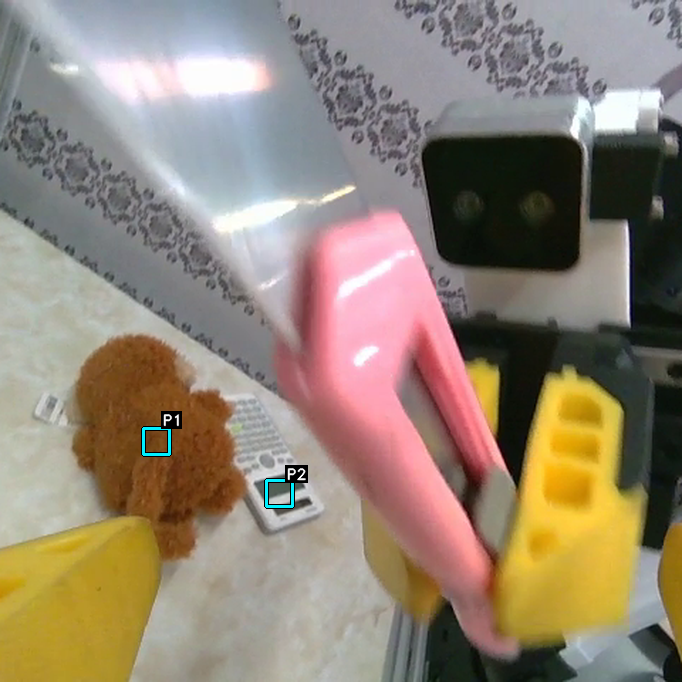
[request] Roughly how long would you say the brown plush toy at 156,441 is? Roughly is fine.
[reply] ~7 inches
